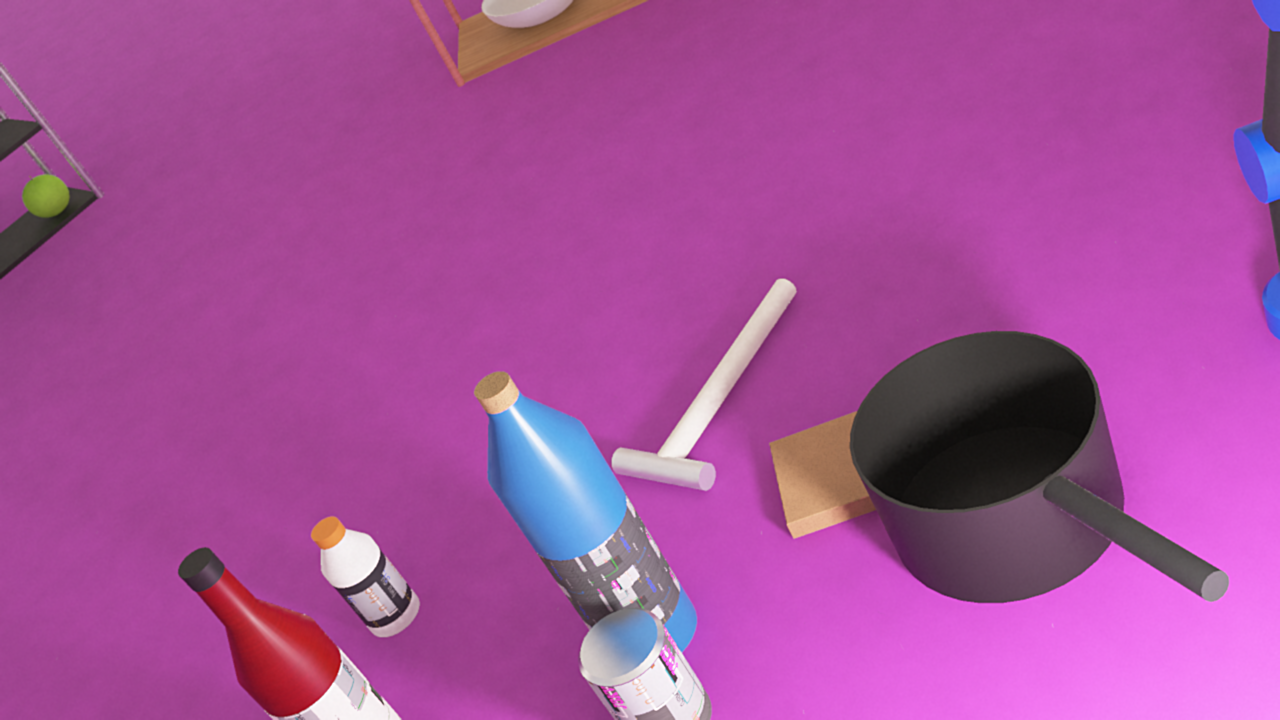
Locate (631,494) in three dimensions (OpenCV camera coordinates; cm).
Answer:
(-0.8, 13.4, 137.7)

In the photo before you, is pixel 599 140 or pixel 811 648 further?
pixel 599 140

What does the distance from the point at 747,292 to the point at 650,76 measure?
0.61 metres

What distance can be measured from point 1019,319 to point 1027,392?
0.16m

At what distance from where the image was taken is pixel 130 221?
8.046 ft

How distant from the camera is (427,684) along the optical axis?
51.03 inches

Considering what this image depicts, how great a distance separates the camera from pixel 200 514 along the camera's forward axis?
166.6 cm

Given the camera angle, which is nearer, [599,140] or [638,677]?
[638,677]

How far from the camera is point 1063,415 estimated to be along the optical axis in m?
1.19

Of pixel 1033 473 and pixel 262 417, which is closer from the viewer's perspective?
pixel 1033 473

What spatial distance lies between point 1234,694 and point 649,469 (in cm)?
57.9

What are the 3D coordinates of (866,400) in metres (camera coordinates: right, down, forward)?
(0.191, 0.034, 1.166)

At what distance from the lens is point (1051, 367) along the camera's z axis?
45.32 inches

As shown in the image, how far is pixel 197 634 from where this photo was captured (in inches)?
58.86

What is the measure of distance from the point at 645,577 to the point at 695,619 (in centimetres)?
9.5

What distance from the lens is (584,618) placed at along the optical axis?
1.17 metres

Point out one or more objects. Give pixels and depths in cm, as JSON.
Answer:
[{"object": "hammer", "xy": [706, 405], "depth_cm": 139.6}]

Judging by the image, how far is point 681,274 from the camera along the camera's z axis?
162.7cm
